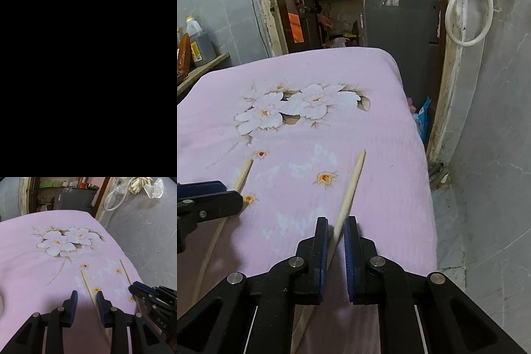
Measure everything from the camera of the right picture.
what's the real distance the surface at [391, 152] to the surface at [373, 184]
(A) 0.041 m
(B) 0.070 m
A
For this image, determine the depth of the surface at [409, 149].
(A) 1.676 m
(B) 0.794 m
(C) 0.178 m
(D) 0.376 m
C
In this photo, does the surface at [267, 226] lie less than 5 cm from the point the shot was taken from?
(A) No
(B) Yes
A
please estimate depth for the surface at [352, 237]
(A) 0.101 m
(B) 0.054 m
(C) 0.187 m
A
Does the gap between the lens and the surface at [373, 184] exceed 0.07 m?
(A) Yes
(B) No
A
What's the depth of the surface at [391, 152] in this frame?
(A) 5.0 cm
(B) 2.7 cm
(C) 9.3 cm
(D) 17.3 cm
D
